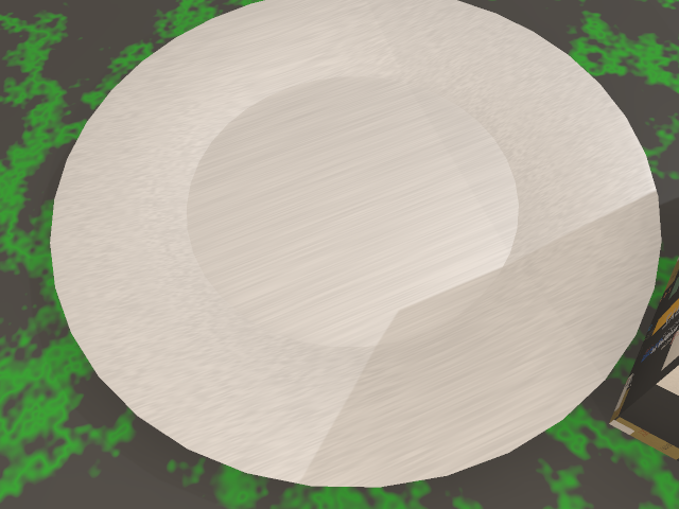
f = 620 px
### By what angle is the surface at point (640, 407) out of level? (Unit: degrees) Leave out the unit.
90

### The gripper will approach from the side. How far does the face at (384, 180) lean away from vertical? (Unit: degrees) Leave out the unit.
90

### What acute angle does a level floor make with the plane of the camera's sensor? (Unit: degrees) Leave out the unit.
31

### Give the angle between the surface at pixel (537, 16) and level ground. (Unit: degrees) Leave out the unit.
0

